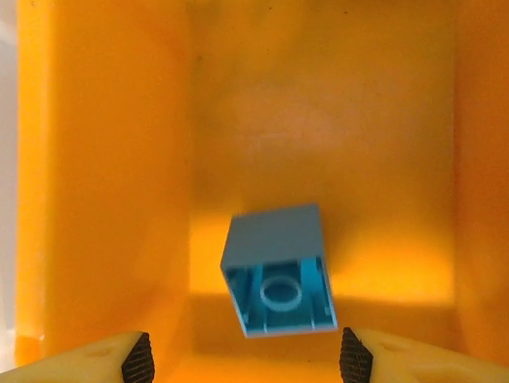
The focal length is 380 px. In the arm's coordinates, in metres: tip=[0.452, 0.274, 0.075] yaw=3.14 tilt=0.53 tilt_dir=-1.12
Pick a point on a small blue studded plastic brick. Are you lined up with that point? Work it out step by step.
Small blue studded plastic brick: pixel (278, 272)
Spot straight below the gripper: (268, 316)
Offset right in the picture ≈ 0.004 m
Offset up in the picture ≈ 0.014 m
Picture right, in the arm's axes = (cos(yaw), sin(yaw)) = (cos(3.14), sin(3.14)) = (-1.000, 0.002)
Picture up, in the arm's axes = (-sin(yaw), cos(yaw)) = (-0.002, -1.000)
Move = offset right × picture right + offset up × picture up = 0.004 × (-1.000, 0.002) + 0.014 × (-0.002, -1.000) = (-0.004, -0.014) m
Target = tip + move = (0.452, 0.274) + (-0.004, -0.014) = (0.448, 0.260) m
Distance to move = √((-0.004)² + (-0.014)²) = 0.015 m
Lined up (within 0.02 m)? 0.015 < 0.02, so yes
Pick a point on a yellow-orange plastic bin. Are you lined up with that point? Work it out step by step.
Yellow-orange plastic bin: pixel (101, 163)
Spot straight below the gripper: (268, 316)
Offset right in the picture ≈ -0.034 m
Offset up in the picture ≈ 0.046 m
Picture right, in the arm's axes = (cos(yaw), sin(yaw)) = (cos(3.14), sin(3.14)) = (-1.000, 0.002)
Picture up, in the arm's axes = (-sin(yaw), cos(yaw)) = (-0.002, -1.000)
Move = offset right × picture right + offset up × picture up = -0.034 × (-1.000, 0.002) + 0.046 × (-0.002, -1.000) = (0.034, -0.046) m
Target = tip + move = (0.452, 0.274) + (0.034, -0.046) = (0.486, 0.228) m
Distance to move = √(0.034² + (-0.046)²) = 0.057 m
Lined up (within 0.02 m)? 0.057 ≥ 0.02, so no
